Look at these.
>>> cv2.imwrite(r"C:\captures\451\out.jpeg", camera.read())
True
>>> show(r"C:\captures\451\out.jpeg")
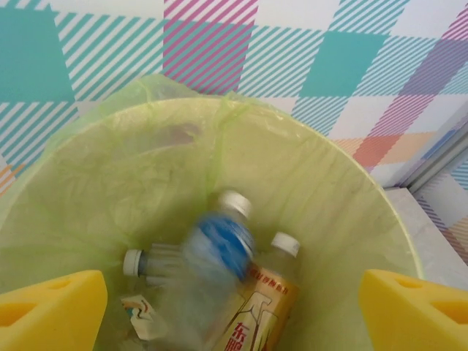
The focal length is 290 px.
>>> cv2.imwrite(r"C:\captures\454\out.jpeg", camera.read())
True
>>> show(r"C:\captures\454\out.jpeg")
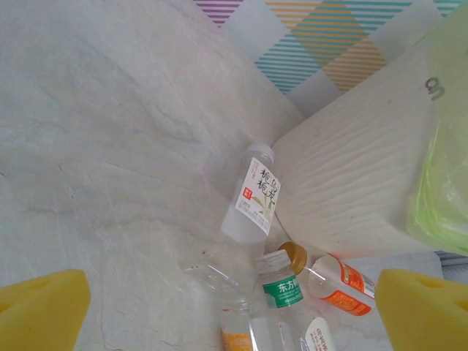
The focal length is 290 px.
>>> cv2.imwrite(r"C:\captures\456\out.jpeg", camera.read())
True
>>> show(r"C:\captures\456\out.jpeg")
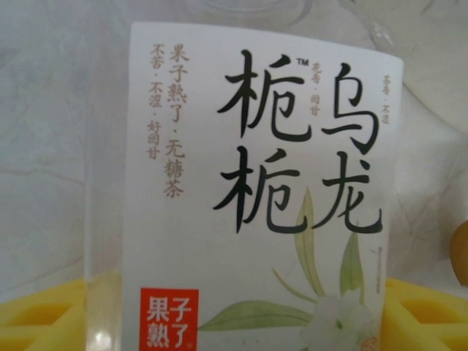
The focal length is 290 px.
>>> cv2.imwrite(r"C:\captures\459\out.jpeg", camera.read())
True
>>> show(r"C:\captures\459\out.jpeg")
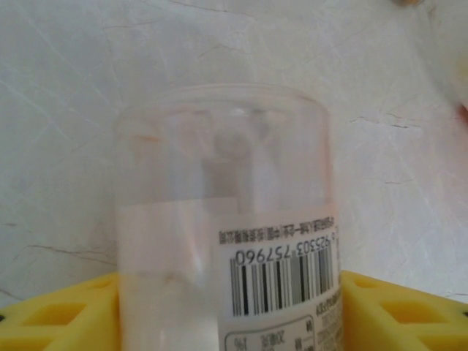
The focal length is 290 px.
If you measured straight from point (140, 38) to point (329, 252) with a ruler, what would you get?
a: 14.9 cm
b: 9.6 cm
b
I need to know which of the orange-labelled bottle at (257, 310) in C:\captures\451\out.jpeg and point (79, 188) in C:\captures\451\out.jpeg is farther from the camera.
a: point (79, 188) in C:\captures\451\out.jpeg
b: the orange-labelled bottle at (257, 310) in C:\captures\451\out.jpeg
b
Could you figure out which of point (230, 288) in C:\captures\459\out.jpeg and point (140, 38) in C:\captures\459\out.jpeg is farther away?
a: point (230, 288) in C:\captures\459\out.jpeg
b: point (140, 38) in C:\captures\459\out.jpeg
b
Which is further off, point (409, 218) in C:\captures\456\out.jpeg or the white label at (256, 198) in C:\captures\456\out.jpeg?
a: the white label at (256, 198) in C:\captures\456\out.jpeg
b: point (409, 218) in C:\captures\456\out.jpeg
b
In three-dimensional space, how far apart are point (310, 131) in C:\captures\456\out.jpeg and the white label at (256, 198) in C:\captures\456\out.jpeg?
1.7 cm
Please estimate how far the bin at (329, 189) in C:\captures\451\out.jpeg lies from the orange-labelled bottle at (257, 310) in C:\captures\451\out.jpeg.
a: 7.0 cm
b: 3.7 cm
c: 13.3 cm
c
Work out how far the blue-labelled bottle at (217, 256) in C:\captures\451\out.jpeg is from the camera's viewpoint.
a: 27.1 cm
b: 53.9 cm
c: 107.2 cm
a
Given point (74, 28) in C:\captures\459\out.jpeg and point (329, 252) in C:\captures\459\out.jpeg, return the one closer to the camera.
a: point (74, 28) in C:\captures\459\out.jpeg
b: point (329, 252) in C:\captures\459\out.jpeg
b
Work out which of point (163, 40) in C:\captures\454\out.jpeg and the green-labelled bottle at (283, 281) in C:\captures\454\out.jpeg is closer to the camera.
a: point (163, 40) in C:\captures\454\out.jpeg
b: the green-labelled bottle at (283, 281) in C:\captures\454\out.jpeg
b
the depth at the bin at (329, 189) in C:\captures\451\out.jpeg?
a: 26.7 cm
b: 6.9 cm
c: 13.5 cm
a
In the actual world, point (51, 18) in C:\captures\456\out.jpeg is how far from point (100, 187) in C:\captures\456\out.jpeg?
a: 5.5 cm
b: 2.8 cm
a
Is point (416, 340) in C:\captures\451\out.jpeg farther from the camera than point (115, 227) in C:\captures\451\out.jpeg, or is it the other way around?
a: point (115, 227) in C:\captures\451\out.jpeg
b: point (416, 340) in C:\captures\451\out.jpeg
a
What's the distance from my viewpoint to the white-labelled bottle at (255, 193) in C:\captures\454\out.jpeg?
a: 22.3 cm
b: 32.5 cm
b
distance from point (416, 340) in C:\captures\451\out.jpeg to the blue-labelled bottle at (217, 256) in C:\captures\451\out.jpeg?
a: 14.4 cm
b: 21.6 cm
b
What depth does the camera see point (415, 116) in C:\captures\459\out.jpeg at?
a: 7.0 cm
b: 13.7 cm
b
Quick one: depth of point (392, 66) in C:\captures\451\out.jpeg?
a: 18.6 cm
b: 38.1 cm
b
